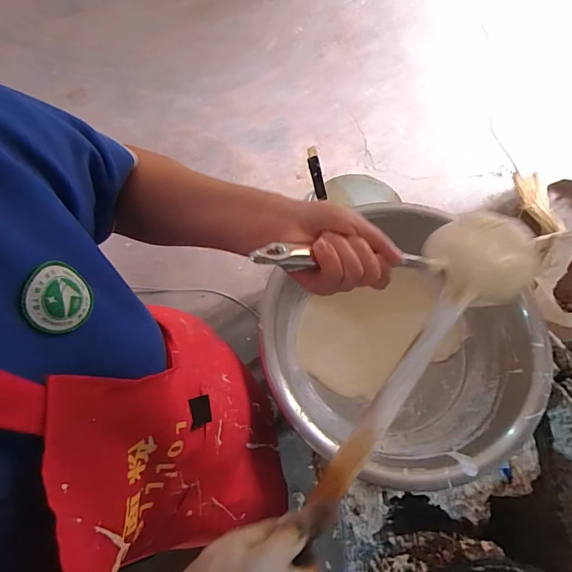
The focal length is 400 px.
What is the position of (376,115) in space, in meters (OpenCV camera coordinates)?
(0.423, -0.797, 1.872)

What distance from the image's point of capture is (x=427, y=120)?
1.837 m

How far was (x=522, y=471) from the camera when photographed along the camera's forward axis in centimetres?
78.3

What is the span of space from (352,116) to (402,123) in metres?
0.234

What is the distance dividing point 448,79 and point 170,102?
4.397 ft

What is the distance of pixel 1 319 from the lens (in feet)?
0.733

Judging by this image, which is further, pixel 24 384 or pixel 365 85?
pixel 365 85

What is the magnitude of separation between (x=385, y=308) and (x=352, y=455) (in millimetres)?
507

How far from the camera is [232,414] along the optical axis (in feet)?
1.932

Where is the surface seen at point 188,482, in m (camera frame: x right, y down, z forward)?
(-0.111, 0.224, 0.456)

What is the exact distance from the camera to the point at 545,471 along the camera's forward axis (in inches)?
34.82

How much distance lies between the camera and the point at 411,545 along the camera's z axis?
730 millimetres

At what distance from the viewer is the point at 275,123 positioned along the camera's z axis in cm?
182.5

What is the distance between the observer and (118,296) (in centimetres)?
30.2

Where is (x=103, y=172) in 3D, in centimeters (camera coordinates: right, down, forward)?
(-14.9, -9.3, 32.8)

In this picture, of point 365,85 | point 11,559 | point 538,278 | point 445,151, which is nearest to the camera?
point 11,559

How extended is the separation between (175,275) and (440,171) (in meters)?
1.208

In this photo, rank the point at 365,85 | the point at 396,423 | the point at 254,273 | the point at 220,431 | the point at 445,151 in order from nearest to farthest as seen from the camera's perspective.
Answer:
the point at 220,431, the point at 396,423, the point at 254,273, the point at 445,151, the point at 365,85

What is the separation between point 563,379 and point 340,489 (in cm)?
63.4

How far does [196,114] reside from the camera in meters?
1.841

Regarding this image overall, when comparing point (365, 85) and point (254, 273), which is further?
point (365, 85)

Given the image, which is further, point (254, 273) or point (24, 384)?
point (254, 273)

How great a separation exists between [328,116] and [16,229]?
1778 millimetres
